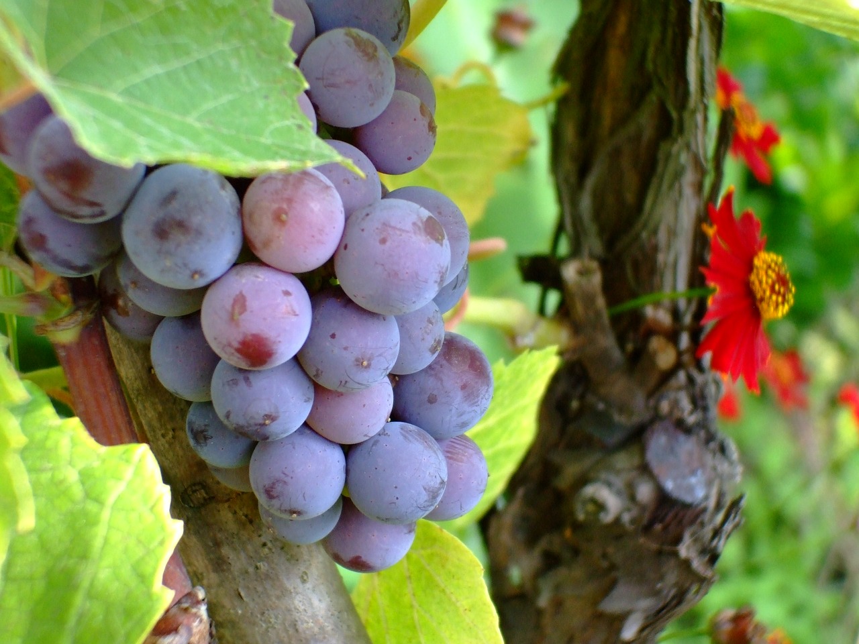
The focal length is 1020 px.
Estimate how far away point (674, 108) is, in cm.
22.3
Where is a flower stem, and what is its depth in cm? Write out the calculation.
Pixel: (658, 299)
Opposite edges: (608, 309), (712, 288)
Span in the image = sqrt((712 - 608)^2 + (309 - 288)^2) = 106 px
True span ≈ 2.4 cm
Depth = focal length * true span / span in the image = 1020 * 2.4 / 106 = 23.1 cm
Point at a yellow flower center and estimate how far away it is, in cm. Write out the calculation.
Pixel: (772, 285)
Opposite edges: (764, 251), (778, 318)
Span in the image = sqrt((778 - 764)^2 + (318 - 251)^2) = 68 px
True span ≈ 1.6 cm
Depth = focal length * true span / span in the image = 1020 * 1.6 / 68 = 24.0 cm
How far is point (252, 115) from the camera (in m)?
0.134
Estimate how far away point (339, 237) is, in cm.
14.6
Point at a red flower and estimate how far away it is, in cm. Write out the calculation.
Pixel: (741, 293)
Opposite edges: (731, 188), (750, 391)
Span in the image = sqrt((750 - 731)^2 + (391 - 188)^2) = 204 px
True span ≈ 4.6 cm
Depth = focal length * true span / span in the image = 1020 * 4.6 / 204 = 23.0 cm
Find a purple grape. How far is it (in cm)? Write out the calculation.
Pixel: (183, 227)
Opposite edges: (172, 288), (194, 168)
Span in the image = sqrt((194 - 172)^2 + (288 - 168)^2) = 122 px
True span ≈ 1.7 cm
Depth = focal length * true span / span in the image = 1020 * 1.7 / 122 = 14.2 cm
